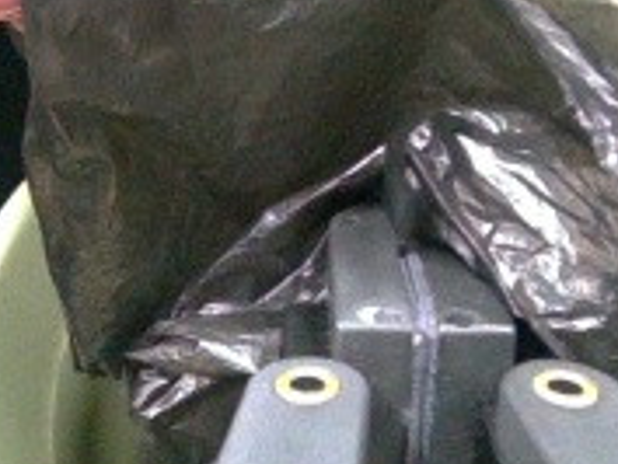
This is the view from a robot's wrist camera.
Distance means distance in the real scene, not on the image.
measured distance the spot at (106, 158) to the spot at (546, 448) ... 75 millimetres.
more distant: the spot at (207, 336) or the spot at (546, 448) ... The spot at (207, 336).
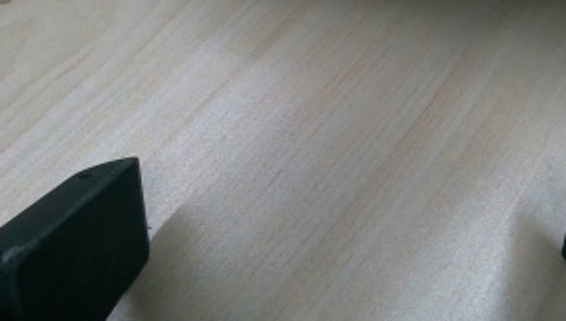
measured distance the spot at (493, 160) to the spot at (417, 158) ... 19 millimetres.
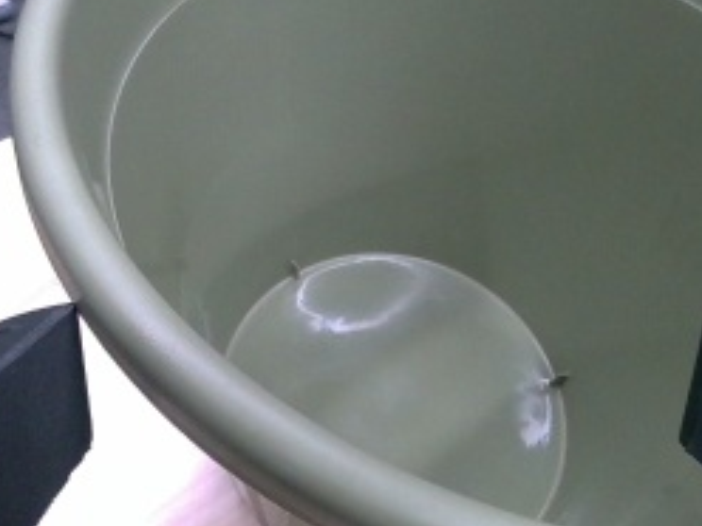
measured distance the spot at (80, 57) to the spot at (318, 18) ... 87 millimetres.
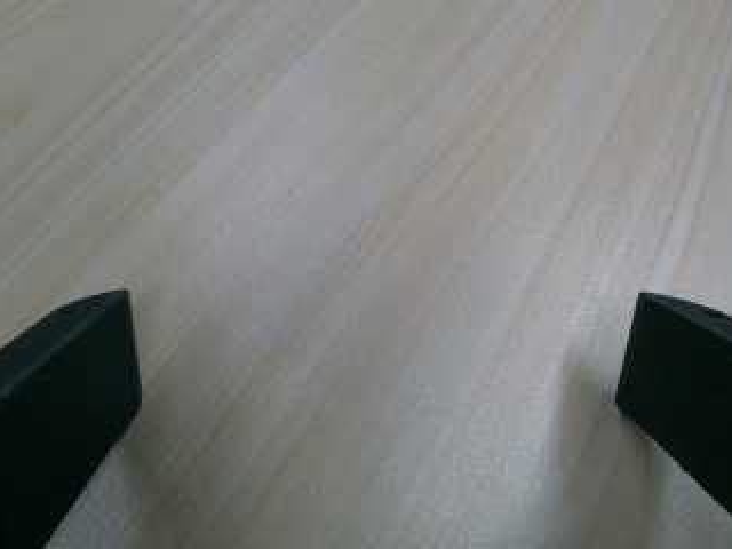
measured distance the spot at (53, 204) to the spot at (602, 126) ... 138 millimetres.
